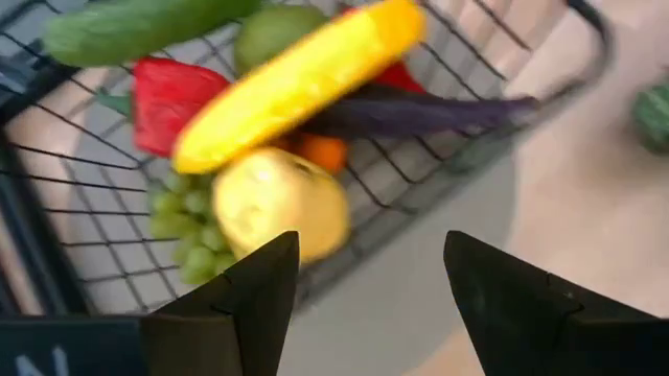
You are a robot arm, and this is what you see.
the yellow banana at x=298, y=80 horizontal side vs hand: Left.
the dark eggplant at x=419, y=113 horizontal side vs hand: Right.
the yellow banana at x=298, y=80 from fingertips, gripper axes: 3.1cm left, 5.0cm up, 8.6cm forward.
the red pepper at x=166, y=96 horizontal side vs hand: Left.
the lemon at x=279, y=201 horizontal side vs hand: Left.
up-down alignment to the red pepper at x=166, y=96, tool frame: 4.0cm up.
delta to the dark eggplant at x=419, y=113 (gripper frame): 4.0cm right, 3.0cm up, 11.4cm forward.
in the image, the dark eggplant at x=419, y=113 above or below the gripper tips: Above.
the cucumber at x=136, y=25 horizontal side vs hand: Left.
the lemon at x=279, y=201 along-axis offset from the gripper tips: 4.8cm.
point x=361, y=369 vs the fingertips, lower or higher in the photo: Lower.
